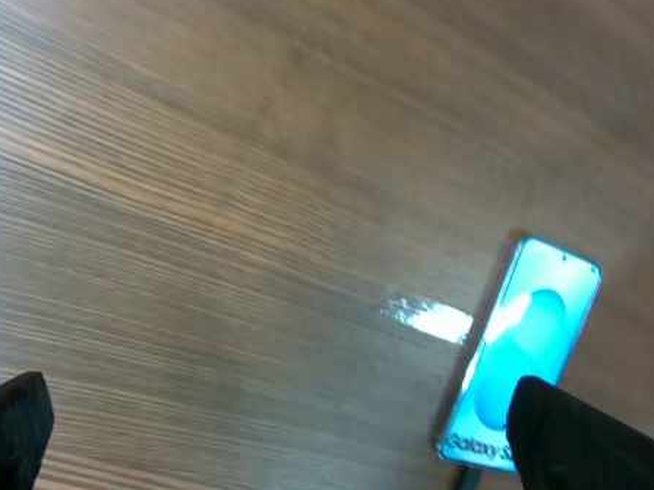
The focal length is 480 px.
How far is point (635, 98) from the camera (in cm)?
29.8
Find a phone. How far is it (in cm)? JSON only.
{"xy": [547, 290], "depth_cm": 28.7}
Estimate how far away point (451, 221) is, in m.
0.27
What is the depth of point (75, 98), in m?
0.20
